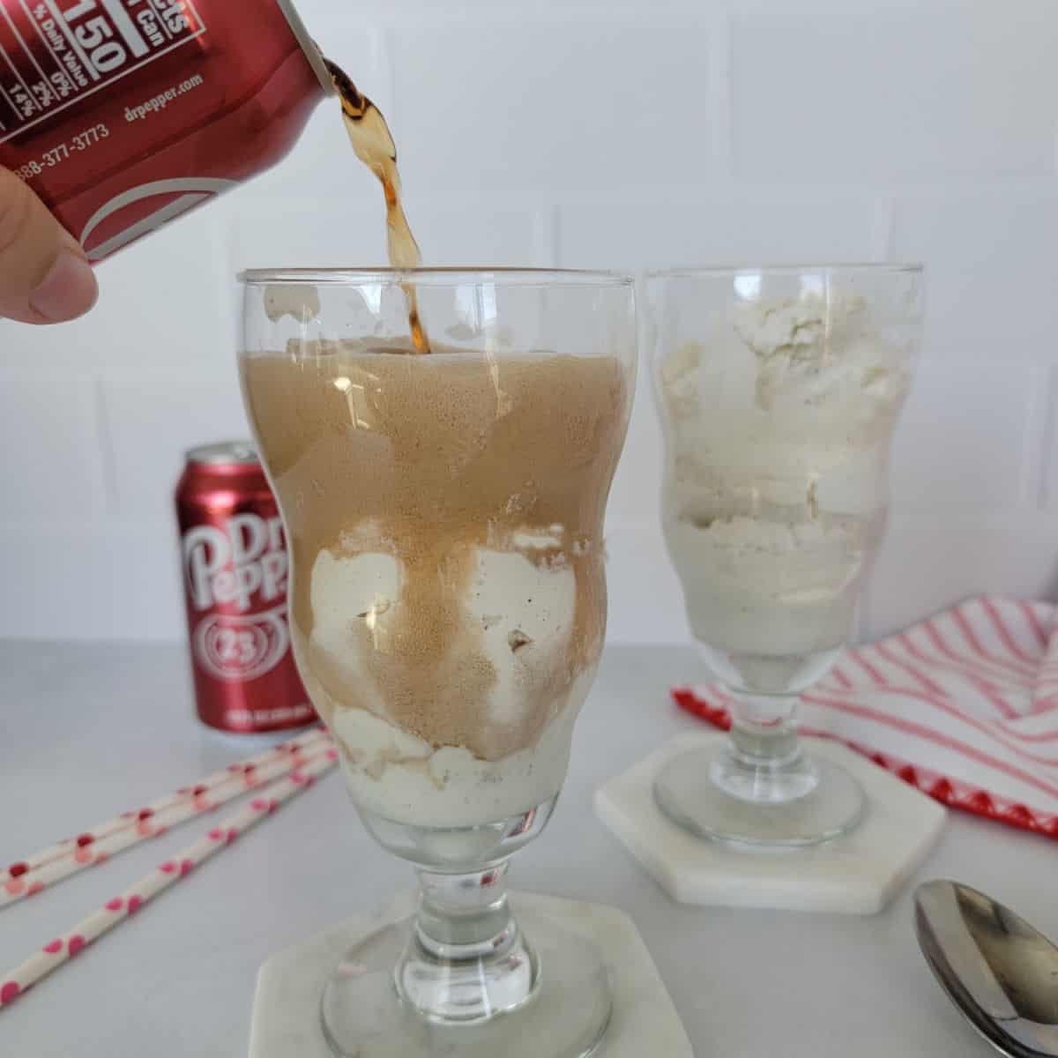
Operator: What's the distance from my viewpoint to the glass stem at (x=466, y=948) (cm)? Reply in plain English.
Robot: The glass stem at (x=466, y=948) lies at roughly 41.5 cm from the camera.
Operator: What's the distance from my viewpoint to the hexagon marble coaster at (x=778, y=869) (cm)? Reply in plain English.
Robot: In this image, the depth of the hexagon marble coaster at (x=778, y=869) is roughly 46.9 cm.
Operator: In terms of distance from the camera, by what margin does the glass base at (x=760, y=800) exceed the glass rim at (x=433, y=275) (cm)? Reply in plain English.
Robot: The glass base at (x=760, y=800) is farther from the camera than the glass rim at (x=433, y=275) by 15.3 cm.
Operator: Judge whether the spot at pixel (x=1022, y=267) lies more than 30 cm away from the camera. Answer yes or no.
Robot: yes
